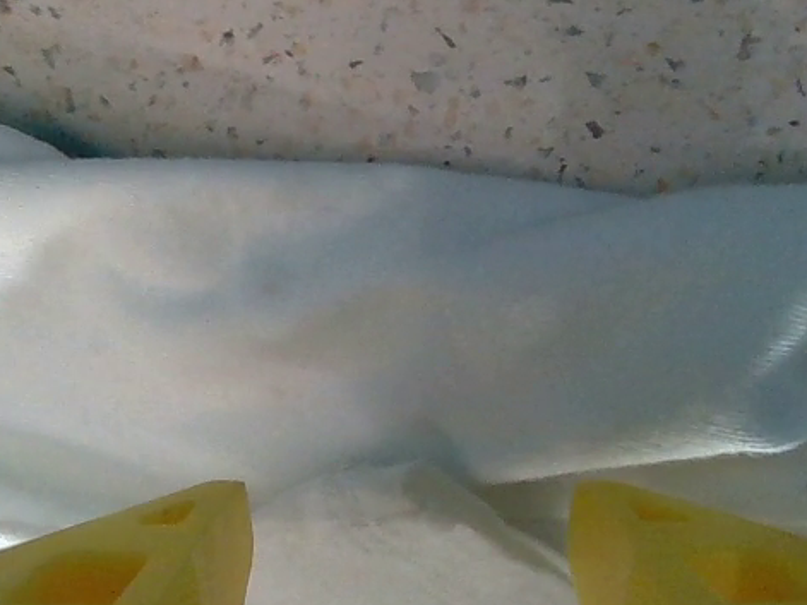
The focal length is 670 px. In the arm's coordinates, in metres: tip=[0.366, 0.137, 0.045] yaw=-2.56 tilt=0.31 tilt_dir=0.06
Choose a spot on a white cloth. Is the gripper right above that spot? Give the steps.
White cloth: pixel (84, 338)
Going straight down, the gripper lands at: (449, 413)
Error right in the image ≈ -0.079 m
Error up in the image ≈ 0.004 m
Image right, in the arm's axes = (cos(yaw), sin(yaw)) = (cos(-2.56), sin(-2.56)) = (-0.836, -0.549)
Image up, in the arm's axes = (-sin(yaw), cos(yaw)) = (0.549, -0.836)
Move = error right × image right + error up × image up = -0.079 × (-0.836, -0.549) + 0.004 × (0.549, -0.836) = (0.068, 0.040) m
Target = tip + move = (0.366, 0.137) + (0.068, 0.040) = (0.434, 0.177) m
Length of the move = √(0.068² + 0.040²) = 0.079 m
Lined up (within 0.02 m)? 0.079 ≥ 0.02, so no
